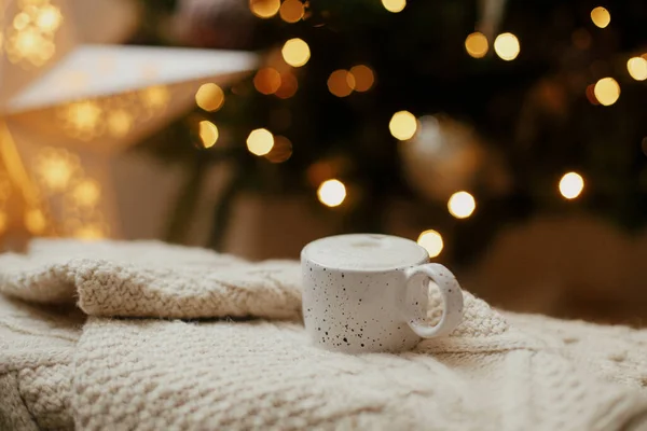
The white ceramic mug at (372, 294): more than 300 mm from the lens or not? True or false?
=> true
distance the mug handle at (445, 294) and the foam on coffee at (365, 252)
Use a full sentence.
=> In the real scene, the mug handle at (445, 294) and the foam on coffee at (365, 252) are separated by 75 mm, point to point.
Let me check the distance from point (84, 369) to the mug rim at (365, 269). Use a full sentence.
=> The direct distance between point (84, 369) and the mug rim at (365, 269) works out to 199 mm.
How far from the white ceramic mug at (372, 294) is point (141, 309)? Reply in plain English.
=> Straight-line distance, point (141, 309) to the white ceramic mug at (372, 294): 171 mm.
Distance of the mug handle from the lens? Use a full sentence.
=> From where the picture was taken, the mug handle is about 641 mm away.
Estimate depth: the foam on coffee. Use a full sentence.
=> Seen from the camera, the foam on coffee lies at a depth of 689 mm.
